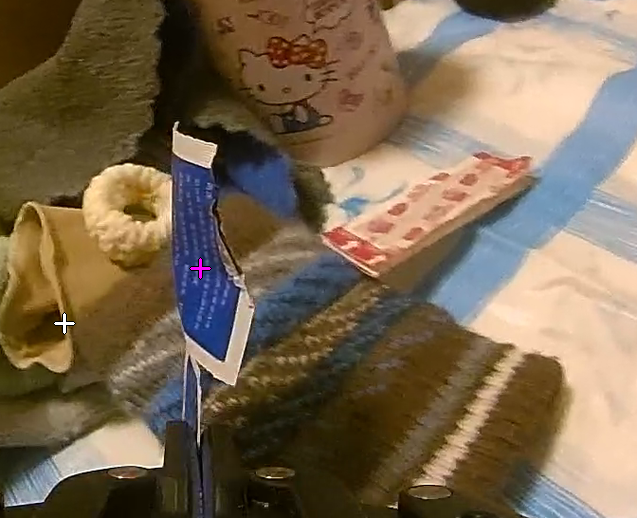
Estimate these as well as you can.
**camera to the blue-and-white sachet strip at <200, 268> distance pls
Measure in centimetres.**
It's about 13.4 centimeters away.

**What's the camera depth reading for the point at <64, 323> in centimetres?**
Looks like 23.1 centimeters.

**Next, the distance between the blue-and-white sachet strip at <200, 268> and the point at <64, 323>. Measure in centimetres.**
roughly 11.7 centimeters

